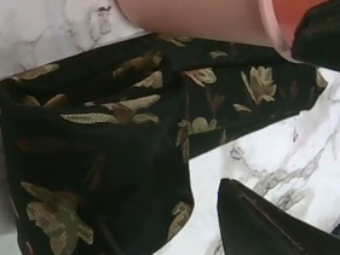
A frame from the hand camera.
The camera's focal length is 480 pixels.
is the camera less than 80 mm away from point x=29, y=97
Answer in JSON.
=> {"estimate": false}
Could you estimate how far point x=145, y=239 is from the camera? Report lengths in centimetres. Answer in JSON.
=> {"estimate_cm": 16.8}
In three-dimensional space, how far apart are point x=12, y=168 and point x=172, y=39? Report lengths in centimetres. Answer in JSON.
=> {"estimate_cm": 10.8}
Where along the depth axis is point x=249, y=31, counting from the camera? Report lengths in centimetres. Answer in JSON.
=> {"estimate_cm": 16.0}
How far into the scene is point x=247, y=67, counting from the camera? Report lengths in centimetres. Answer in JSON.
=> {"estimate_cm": 27.0}
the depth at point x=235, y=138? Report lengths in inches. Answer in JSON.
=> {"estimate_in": 11.2}
